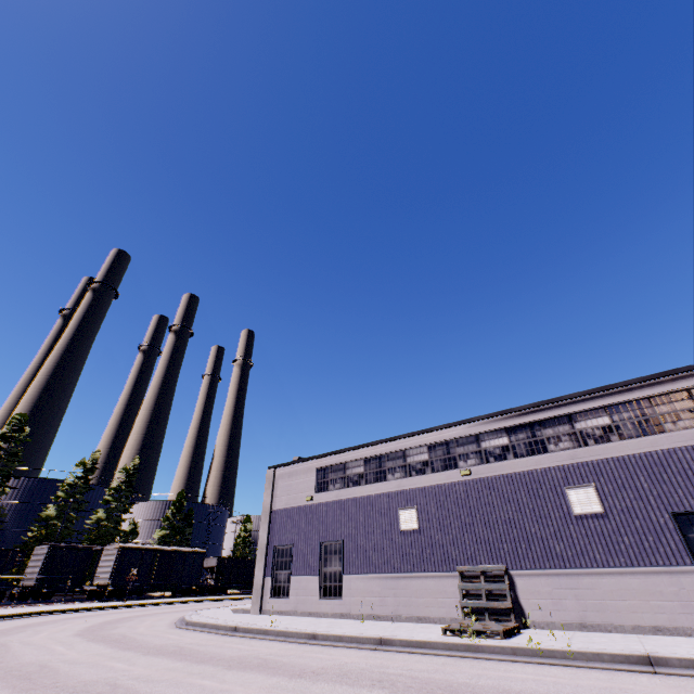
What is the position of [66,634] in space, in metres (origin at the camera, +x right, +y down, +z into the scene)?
(-11.64, 11.95, 14.41)

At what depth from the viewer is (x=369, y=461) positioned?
19359 mm

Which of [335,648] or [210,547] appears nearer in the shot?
[335,648]

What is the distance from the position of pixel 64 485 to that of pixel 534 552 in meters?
51.5

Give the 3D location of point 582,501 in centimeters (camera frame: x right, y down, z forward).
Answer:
(881, 577, 1296)

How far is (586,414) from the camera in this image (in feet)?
46.9

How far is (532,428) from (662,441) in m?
4.19

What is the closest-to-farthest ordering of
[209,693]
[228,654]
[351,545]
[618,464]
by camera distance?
[209,693] < [228,654] < [618,464] < [351,545]

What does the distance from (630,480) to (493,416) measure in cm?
526

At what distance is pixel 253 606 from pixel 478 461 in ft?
48.6

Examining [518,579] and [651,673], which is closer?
[651,673]

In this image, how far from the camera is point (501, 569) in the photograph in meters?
13.3

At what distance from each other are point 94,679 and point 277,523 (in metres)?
13.8

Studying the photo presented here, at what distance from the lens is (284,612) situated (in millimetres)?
18125

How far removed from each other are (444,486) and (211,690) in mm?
11823

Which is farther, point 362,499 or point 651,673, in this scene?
point 362,499

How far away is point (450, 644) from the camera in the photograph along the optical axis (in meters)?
9.89

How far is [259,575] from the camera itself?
65.2 feet

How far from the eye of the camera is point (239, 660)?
9.33m

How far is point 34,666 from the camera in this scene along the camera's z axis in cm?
898

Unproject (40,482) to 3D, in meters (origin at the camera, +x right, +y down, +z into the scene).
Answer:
(-40.31, 17.76, 45.66)

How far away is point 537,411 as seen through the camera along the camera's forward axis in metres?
15.3

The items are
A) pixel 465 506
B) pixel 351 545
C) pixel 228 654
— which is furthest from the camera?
pixel 351 545
